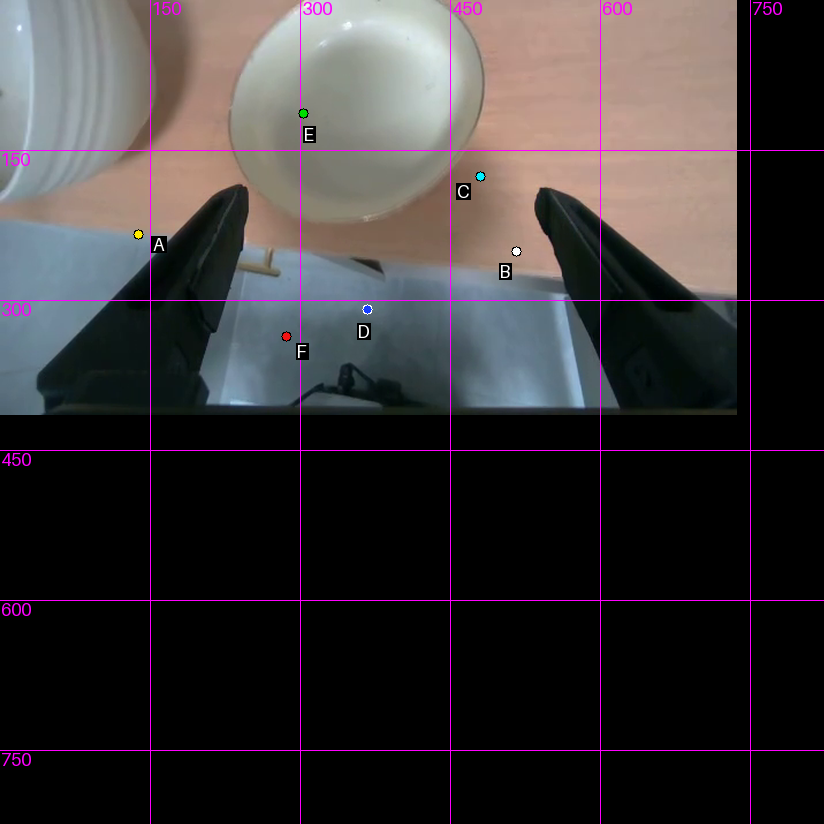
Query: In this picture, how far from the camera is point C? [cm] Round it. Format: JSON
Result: {"estimate_cm": 20}
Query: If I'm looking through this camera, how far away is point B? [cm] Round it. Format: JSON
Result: {"estimate_cm": 19}
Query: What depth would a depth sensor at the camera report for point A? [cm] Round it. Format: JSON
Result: {"estimate_cm": 25}
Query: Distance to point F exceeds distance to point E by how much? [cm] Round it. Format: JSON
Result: {"estimate_cm": 74}
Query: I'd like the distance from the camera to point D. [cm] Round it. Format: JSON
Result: {"estimate_cm": 93}
